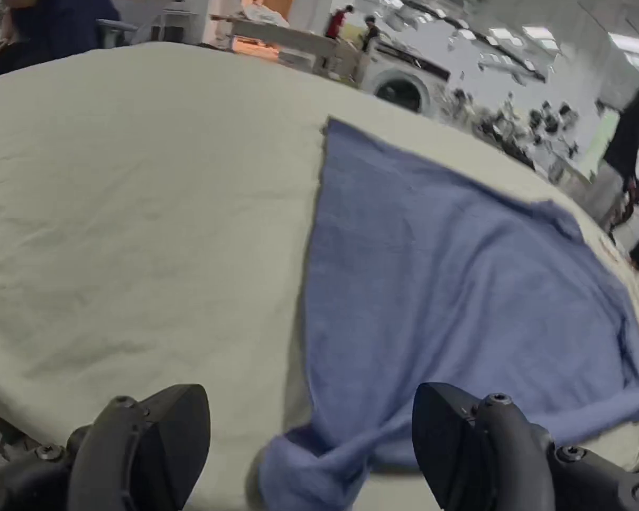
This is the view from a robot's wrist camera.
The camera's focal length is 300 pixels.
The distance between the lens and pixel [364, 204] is 11.5 in.
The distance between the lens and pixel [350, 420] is 5.5 in.
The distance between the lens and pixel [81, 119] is 10.5 in.
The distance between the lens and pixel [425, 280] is 9.3 in.
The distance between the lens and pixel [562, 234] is 18.7 in.
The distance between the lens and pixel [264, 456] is 4.8 in.
